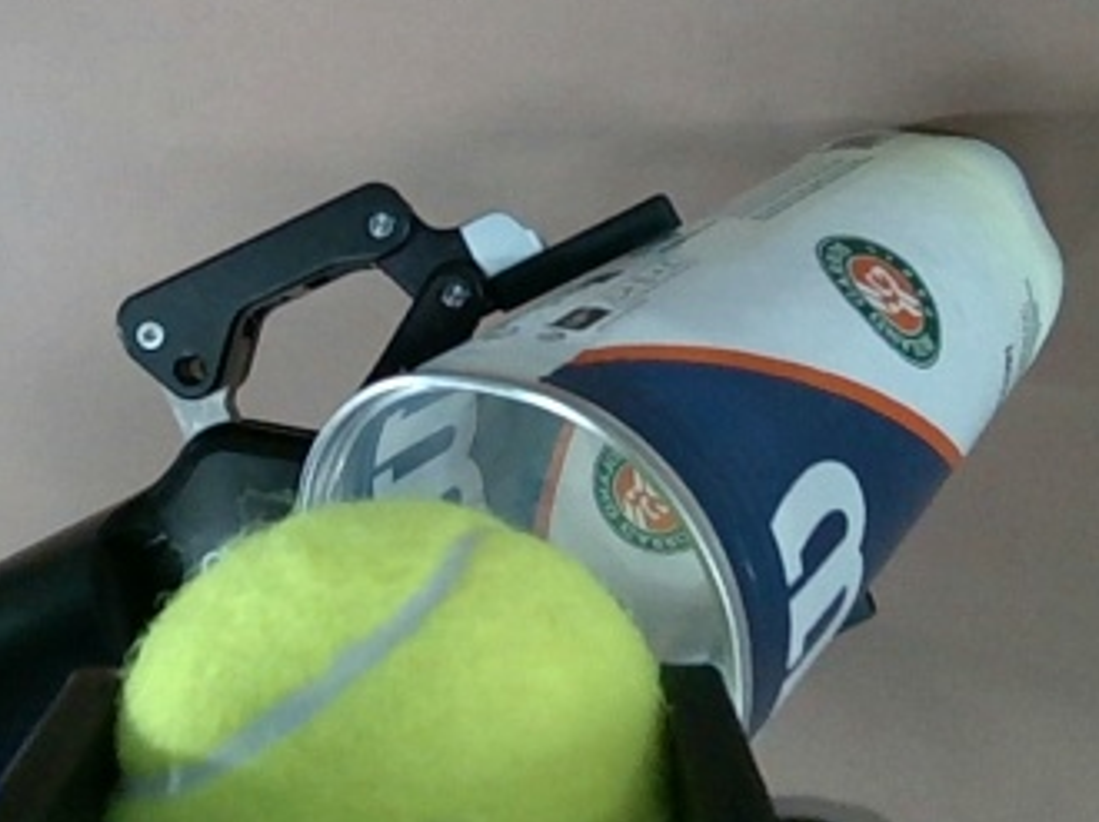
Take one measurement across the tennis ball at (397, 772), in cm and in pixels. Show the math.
True size ≈ 5.5 cm
Endpoints: (121, 772), (664, 772)
Apparent size = 664 − 121 = 543 px
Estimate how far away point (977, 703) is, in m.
0.391
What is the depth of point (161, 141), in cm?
53.0
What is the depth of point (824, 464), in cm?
19.7
